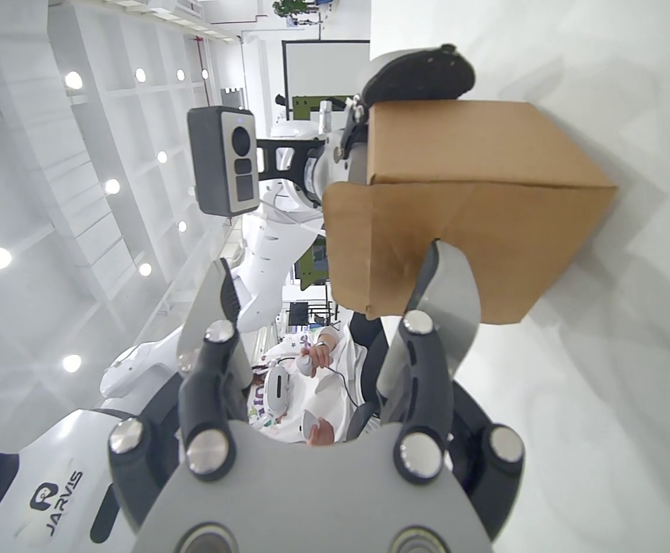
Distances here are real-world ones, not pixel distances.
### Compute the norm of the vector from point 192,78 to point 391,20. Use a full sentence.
Point 192,78 and point 391,20 sit about 278.0 in from each other.

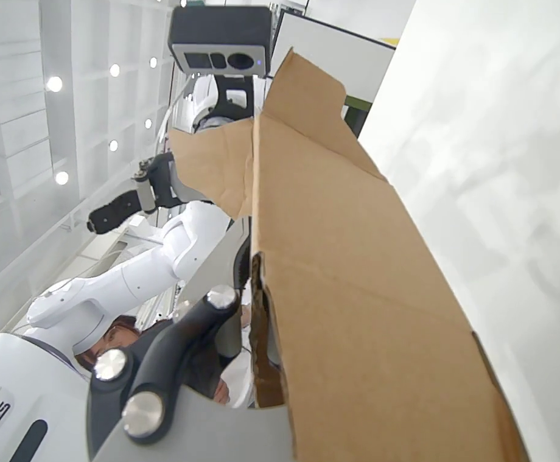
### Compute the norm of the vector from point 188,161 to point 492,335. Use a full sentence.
Point 188,161 and point 492,335 sit about 9.9 in from each other.

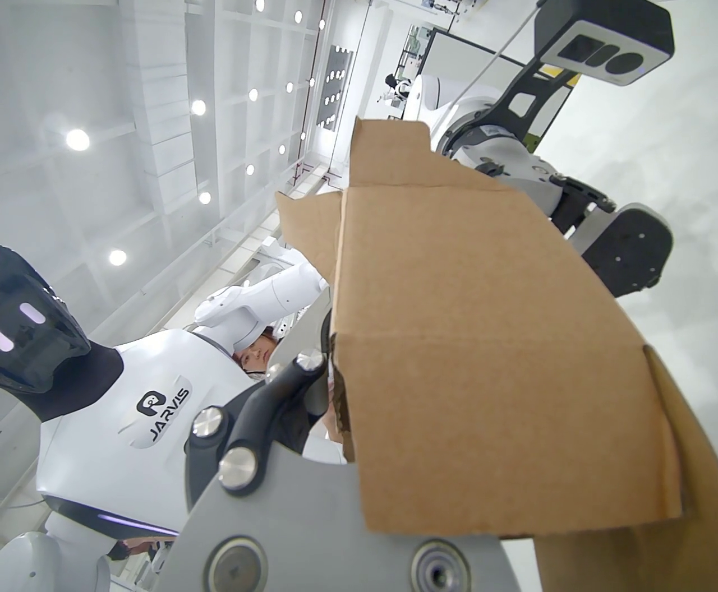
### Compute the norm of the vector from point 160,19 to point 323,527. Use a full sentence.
Point 160,19 and point 323,527 sit about 209.0 in from each other.

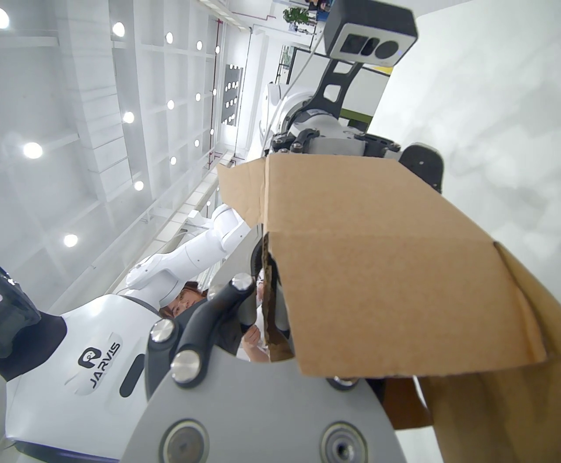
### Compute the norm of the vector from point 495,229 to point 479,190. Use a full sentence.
Point 495,229 and point 479,190 sit about 1.9 in from each other.

